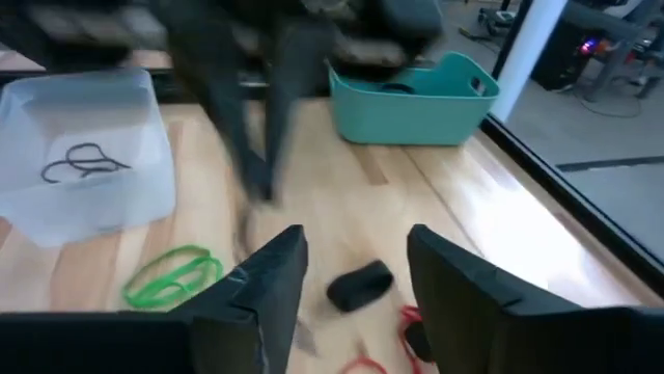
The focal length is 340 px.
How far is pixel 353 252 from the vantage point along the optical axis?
300 mm

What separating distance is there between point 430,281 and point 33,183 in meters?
0.377

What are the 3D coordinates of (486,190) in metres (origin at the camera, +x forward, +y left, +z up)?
(0.384, -0.177, -0.008)

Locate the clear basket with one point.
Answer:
(84, 145)

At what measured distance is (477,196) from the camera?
373 millimetres

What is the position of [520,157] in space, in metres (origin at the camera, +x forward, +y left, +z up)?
(0.428, -0.242, 0.033)

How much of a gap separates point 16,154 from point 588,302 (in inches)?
20.19

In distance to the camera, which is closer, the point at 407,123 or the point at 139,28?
the point at 139,28

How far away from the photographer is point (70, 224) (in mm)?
267

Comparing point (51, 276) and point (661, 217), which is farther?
point (661, 217)

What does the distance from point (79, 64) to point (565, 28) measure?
10.223ft

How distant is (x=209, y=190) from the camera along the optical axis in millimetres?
341

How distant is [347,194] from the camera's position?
0.356 meters

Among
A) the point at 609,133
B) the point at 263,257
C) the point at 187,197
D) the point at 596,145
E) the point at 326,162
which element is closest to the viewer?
the point at 263,257

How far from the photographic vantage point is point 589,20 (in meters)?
2.410

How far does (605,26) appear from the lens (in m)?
2.349

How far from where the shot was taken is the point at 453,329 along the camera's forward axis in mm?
77

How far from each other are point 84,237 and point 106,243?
0.065 feet
